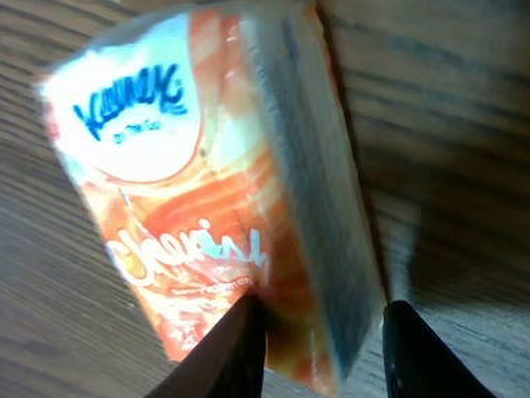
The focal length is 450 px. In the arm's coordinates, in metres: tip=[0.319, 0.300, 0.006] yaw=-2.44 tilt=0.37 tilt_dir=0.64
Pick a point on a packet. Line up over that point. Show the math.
Packet: at (196, 122)
Spot straight below the gripper: (327, 321)
Gap right in the image ≈ -0.019 m
Gap up in the image ≈ 0.046 m
Image right, in the arm's axes = (cos(yaw), sin(yaw)) = (cos(-2.44), sin(-2.44)) = (-0.764, -0.645)
Image up, in the arm's axes = (-sin(yaw), cos(yaw)) = (0.645, -0.764)
Move = gap right · image right + gap up · image up = -0.019 · (-0.764, -0.645) + 0.046 · (0.645, -0.764) = (0.044, -0.023) m
Target = tip + move = (0.319, 0.300) + (0.044, -0.023) = (0.363, 0.277) m
Distance to move = √(0.044² + (-0.023)²) = 0.050 m
Already lined up (within 0.02 m)? 0.050 ≥ 0.02, so no
